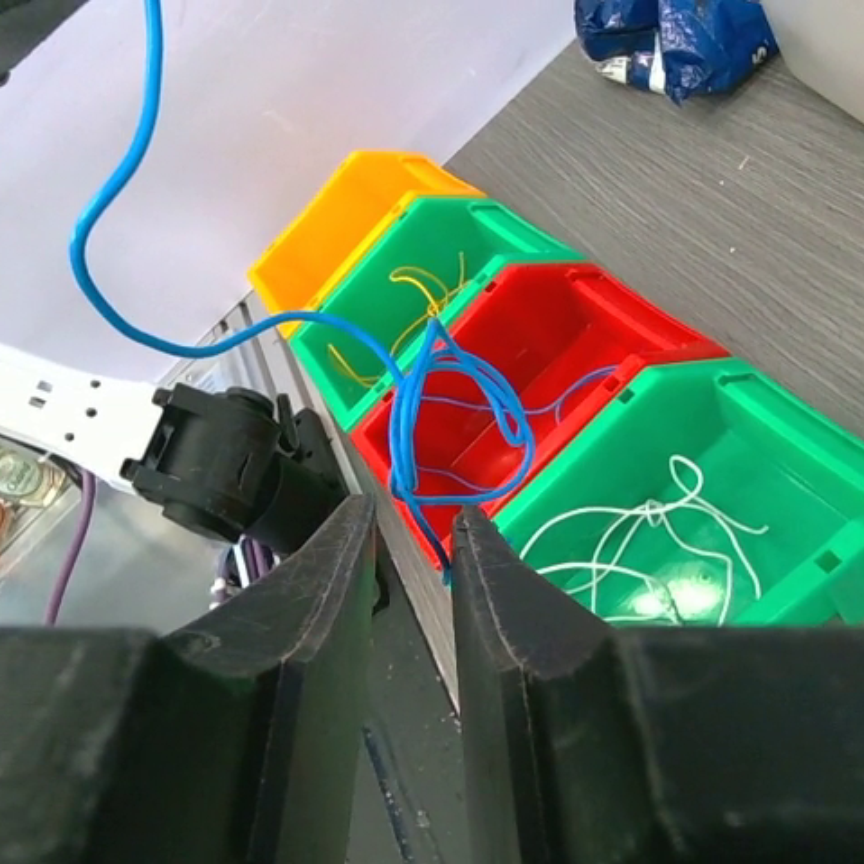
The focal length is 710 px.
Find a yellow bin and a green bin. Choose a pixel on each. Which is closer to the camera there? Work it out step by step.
Yellow bin: pixel (349, 208), depth ≈ 59.0 cm
Green bin: pixel (763, 424), depth ≈ 32.0 cm
Comparison: 32.0 < 59.0
Closer: green bin
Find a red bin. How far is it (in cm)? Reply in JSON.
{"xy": [601, 334], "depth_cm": 44.1}
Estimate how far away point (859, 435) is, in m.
0.33
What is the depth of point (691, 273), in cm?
42.7
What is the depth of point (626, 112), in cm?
51.9
